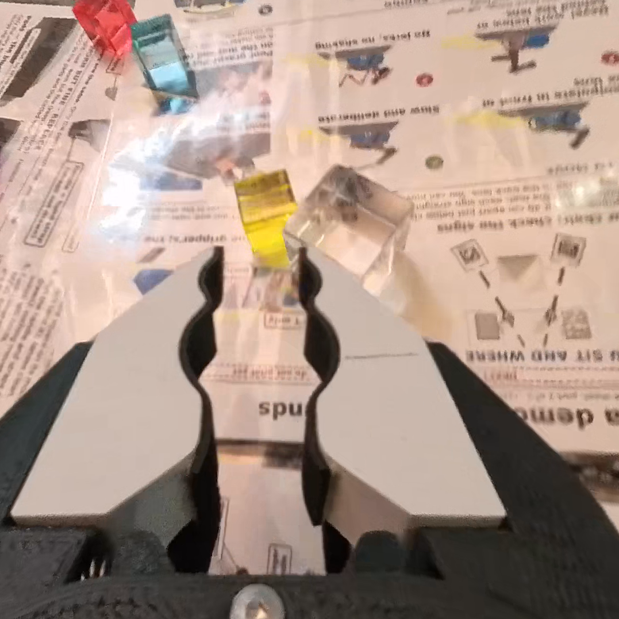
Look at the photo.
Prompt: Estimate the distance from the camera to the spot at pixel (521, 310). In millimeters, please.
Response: 204

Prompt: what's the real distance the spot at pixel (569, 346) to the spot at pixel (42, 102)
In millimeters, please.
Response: 316

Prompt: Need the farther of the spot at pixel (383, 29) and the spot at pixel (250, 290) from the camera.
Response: spot at pixel (383, 29)

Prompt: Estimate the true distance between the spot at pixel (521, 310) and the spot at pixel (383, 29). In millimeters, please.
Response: 176

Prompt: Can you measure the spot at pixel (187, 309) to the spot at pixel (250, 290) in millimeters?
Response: 113

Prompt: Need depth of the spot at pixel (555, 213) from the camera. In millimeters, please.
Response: 217

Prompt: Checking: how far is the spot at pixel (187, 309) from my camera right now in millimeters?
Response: 103

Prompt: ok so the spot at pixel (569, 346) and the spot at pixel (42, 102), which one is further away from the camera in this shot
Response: spot at pixel (42, 102)

